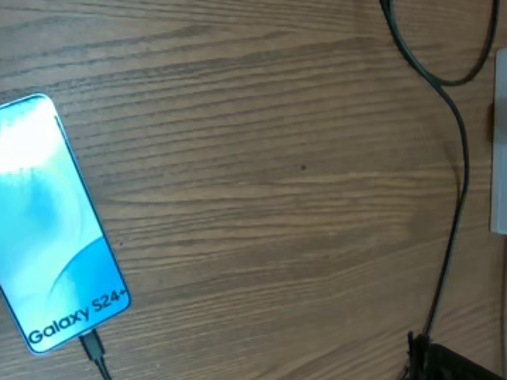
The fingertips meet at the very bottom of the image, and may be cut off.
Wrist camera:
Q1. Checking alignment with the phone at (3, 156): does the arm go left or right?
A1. From what I can see, left.

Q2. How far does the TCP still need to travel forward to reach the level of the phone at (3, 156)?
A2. It's 7.5in.

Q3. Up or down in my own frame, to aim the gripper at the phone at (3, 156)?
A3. The gripper should go down.

